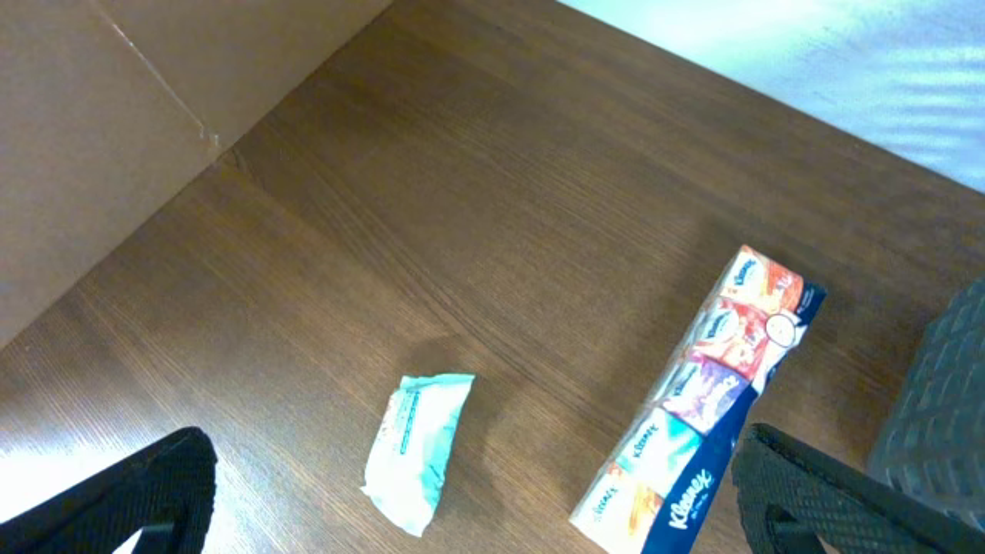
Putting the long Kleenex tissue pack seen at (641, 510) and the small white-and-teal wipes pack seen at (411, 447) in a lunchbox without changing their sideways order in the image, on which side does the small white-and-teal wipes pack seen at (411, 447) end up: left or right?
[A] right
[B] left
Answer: B
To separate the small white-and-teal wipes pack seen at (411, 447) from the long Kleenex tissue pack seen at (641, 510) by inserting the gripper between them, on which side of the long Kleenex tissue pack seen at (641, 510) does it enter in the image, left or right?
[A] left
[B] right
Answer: A
